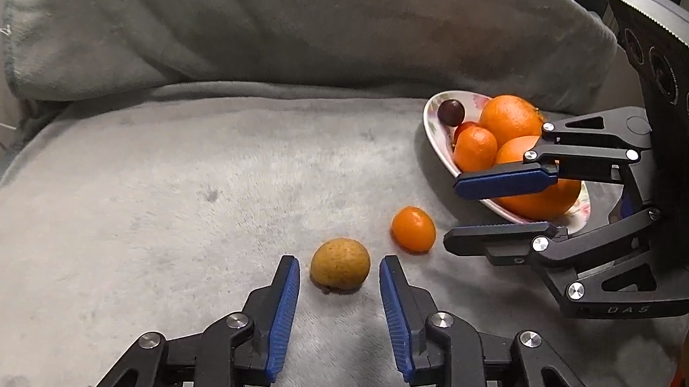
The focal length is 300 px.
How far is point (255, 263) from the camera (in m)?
0.151
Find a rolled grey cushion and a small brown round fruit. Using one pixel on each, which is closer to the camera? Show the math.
Rolled grey cushion: pixel (273, 1), depth ≈ 19.5 cm
Small brown round fruit: pixel (341, 265), depth ≈ 13.9 cm
Depths: 13.9 < 19.5
Answer: small brown round fruit
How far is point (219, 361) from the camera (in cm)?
6.0
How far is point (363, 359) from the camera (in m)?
0.126
